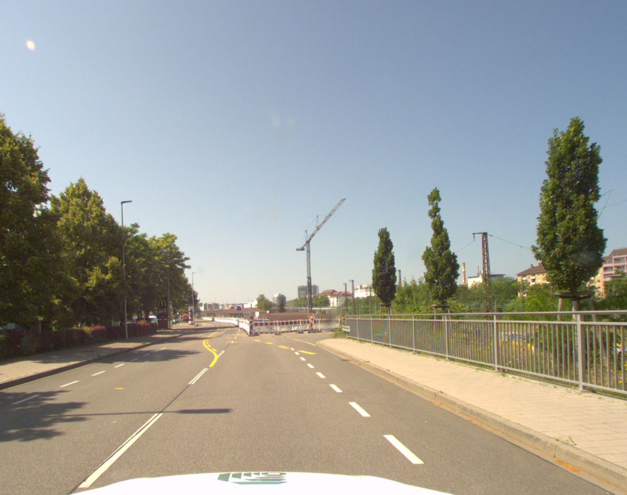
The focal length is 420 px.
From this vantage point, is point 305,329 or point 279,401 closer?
point 279,401

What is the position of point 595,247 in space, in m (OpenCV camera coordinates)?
(6.21, 0.12, 10.75)

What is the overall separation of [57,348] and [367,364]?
1486cm

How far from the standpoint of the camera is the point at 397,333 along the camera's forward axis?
1634 cm

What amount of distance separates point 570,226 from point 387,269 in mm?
14679

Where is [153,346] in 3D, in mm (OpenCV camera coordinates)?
(-9372, 5658, 23081)

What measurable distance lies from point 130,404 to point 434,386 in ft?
18.7

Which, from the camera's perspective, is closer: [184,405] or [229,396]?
[184,405]

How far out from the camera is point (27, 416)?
600 centimetres

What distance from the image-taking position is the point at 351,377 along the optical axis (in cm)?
1001

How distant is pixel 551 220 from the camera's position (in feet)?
36.0

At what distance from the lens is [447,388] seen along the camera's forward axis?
7.91m

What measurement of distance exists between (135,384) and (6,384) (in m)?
3.45

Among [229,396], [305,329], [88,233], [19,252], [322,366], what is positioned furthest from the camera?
[305,329]

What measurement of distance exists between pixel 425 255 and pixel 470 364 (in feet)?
24.2

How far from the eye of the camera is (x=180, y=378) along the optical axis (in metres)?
10.1

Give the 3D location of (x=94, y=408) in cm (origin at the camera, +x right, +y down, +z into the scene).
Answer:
(-385, 276, 661)

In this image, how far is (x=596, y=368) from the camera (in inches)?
341

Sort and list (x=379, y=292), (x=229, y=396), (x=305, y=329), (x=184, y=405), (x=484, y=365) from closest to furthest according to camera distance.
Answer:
(x=184, y=405) < (x=229, y=396) < (x=484, y=365) < (x=379, y=292) < (x=305, y=329)

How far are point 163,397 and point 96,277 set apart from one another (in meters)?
20.8

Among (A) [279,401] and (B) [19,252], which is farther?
(B) [19,252]

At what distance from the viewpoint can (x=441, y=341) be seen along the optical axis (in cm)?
1276

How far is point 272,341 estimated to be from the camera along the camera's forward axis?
2429 centimetres
